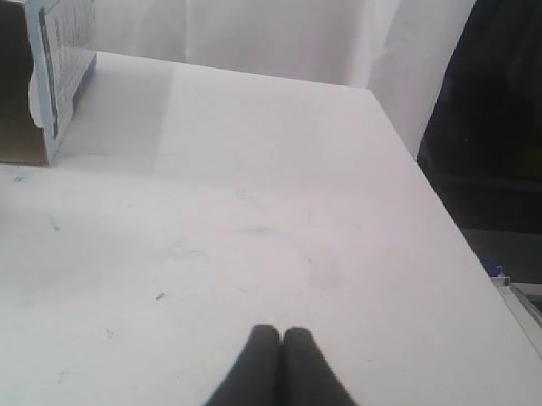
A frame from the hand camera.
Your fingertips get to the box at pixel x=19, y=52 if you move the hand 0.186 m to the left, 0.058 m up and 0.303 m forward.
